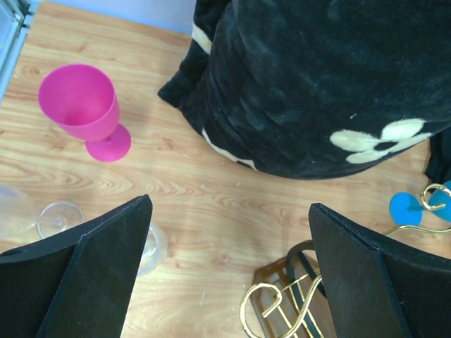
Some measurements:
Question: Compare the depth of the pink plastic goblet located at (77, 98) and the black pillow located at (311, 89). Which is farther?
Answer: the pink plastic goblet

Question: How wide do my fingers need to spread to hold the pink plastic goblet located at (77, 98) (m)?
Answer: 0.080 m

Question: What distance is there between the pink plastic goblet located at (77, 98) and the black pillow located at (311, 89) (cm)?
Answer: 31.1 cm

